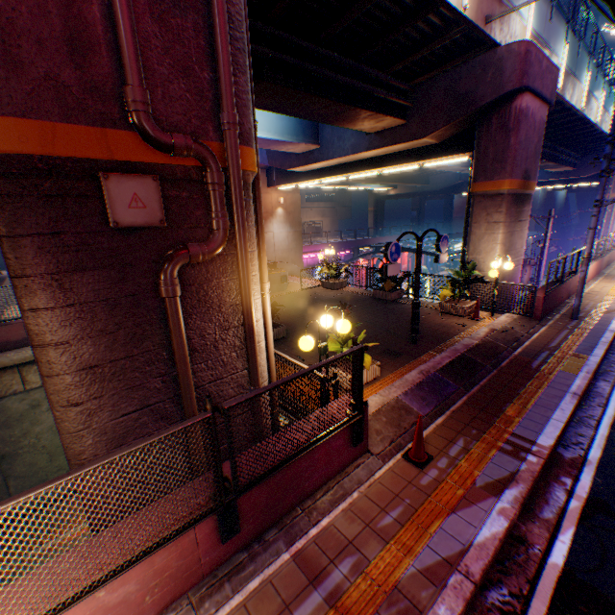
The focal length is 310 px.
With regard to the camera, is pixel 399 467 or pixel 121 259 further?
pixel 399 467

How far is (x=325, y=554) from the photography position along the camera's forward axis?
3865 mm

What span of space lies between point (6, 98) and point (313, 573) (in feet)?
19.5

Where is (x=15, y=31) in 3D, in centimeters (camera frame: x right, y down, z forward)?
(-268, -254, 283)

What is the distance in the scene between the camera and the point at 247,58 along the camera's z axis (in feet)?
14.3

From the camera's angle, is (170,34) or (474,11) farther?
(474,11)

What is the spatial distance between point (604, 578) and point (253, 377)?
510 centimetres

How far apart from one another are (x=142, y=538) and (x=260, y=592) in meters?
1.50

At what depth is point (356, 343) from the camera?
4.63 meters

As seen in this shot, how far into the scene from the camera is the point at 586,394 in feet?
23.8

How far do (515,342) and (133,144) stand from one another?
10885 mm

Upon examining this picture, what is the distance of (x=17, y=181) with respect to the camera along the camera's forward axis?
307cm

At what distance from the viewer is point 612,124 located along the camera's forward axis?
9.70 metres

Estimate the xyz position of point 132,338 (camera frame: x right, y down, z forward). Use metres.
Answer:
(-2.29, 0.41, 4.01)

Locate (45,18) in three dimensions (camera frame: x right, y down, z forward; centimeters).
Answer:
(-250, -275, 293)

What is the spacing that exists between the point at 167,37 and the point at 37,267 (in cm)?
301

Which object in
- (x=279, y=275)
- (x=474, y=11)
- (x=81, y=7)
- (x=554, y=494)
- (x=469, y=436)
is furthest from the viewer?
(x=279, y=275)

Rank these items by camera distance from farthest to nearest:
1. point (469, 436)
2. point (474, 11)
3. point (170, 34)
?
1. point (474, 11)
2. point (469, 436)
3. point (170, 34)

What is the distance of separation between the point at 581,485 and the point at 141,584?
632 centimetres

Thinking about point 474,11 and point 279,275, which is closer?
point 474,11

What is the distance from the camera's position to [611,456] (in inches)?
215

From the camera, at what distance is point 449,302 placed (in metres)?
12.3

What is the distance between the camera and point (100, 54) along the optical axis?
324 cm
